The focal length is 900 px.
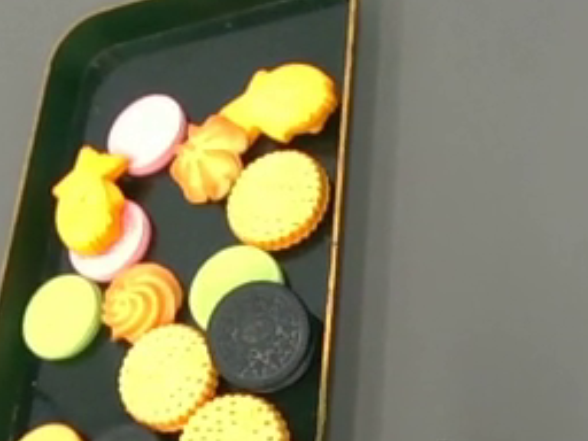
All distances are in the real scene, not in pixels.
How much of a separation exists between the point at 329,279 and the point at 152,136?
0.143 meters

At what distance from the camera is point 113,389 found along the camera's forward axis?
1.345 feet

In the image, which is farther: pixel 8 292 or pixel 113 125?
pixel 113 125

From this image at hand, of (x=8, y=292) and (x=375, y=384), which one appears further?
(x=8, y=292)

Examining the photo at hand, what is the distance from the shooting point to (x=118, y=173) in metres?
0.458

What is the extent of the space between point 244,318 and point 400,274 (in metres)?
0.067

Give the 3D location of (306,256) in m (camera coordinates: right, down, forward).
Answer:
(0.005, 0.016, 0.403)

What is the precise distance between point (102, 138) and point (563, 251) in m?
0.254

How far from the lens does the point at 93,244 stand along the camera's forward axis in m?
0.433

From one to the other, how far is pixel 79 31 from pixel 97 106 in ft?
0.143

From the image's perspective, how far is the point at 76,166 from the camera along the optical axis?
0.458 m

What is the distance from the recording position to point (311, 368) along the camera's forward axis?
0.375 m

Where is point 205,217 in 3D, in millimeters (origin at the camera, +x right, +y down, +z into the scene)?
(-43, -1, 436)

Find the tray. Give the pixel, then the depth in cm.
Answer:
(306, 58), 46.1 cm

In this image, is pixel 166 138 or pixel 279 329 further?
pixel 166 138

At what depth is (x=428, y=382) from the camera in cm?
35.6

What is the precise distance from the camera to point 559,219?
1.210 ft

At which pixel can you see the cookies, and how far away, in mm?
[175, 357], 390 mm

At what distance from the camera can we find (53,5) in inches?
22.45
